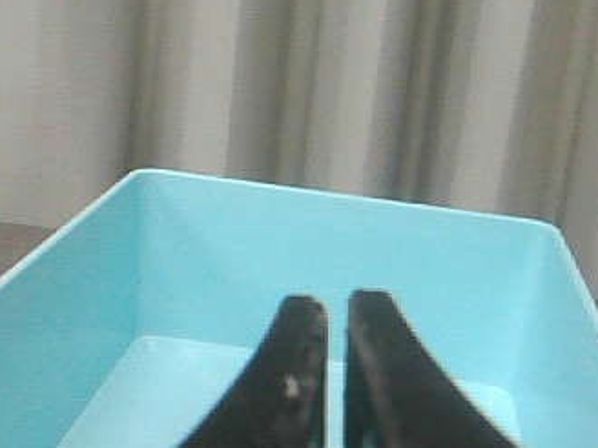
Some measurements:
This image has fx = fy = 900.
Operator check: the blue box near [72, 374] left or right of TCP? Left for the blue box.
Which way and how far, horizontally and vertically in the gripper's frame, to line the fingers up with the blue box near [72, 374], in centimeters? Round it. It's 12 centimetres to the left and 17 centimetres down.
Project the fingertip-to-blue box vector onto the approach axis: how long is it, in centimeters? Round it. Around 25 centimetres to go.
